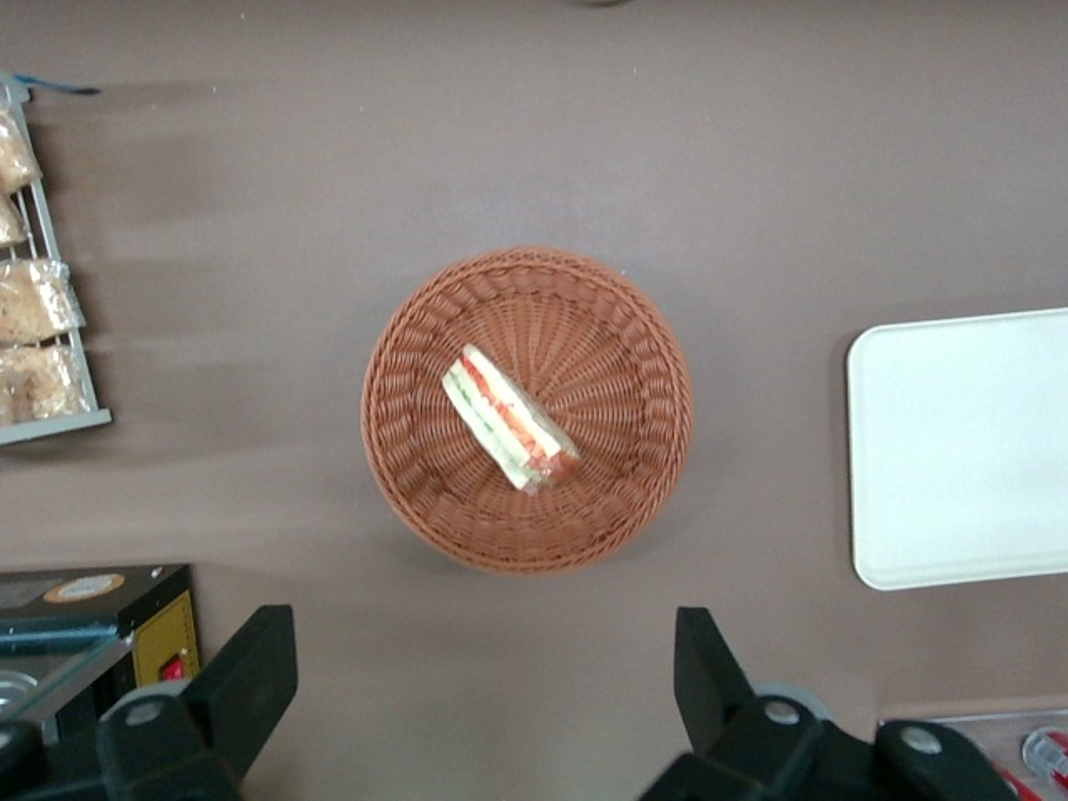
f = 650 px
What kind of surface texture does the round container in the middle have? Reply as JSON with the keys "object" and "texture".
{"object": "round container", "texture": "woven"}
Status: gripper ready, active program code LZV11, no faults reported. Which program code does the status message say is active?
The active program code is LZV11.
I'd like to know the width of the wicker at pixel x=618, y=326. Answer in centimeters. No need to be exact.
Around 29 centimetres.
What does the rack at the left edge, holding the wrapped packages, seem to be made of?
Painted metal or plastic bars
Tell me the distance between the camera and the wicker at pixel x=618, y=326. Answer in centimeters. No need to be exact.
Around 59 centimetres.
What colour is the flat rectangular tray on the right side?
White
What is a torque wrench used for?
A torque wrench is used to tighten bolts or nuts to a set amount of torque.
